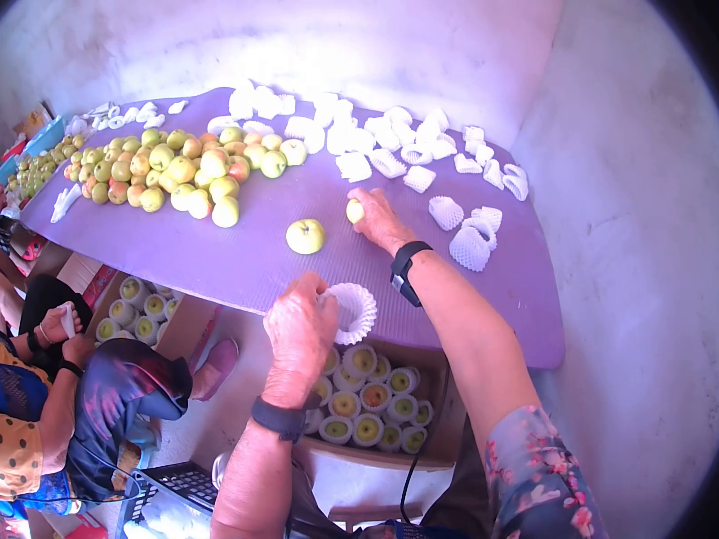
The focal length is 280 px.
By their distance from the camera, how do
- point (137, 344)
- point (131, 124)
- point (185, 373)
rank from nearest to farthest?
point (137, 344) < point (185, 373) < point (131, 124)

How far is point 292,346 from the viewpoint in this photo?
26.2 cm

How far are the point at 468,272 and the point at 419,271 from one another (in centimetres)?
21.7

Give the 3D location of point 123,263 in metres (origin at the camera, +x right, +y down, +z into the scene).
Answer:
(-0.491, -0.017, 0.421)

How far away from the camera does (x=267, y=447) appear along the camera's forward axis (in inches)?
8.64

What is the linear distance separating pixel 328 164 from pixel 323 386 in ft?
1.791

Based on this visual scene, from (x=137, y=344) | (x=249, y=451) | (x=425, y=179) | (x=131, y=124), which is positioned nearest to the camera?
(x=249, y=451)

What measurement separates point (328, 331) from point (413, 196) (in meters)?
0.425

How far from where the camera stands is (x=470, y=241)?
18.90 inches

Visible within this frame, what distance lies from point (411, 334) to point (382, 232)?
160mm

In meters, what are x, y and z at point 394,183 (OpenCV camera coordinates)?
(0.085, -0.201, 0.621)

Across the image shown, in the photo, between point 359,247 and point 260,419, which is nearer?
point 260,419

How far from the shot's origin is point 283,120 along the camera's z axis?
0.747 metres

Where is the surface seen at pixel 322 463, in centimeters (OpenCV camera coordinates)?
(-8.7, 52.4, 60.6)

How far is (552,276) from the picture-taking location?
1.753 ft

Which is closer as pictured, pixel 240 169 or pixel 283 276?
pixel 283 276

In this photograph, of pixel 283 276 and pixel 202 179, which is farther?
pixel 202 179

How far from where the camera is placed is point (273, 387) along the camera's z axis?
248mm

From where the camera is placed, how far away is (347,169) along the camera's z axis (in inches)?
23.73

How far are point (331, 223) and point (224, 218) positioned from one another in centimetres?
20.9

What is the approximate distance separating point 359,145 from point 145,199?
53.2 centimetres

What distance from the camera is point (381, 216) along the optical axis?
0.431 meters

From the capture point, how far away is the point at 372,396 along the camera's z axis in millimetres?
652
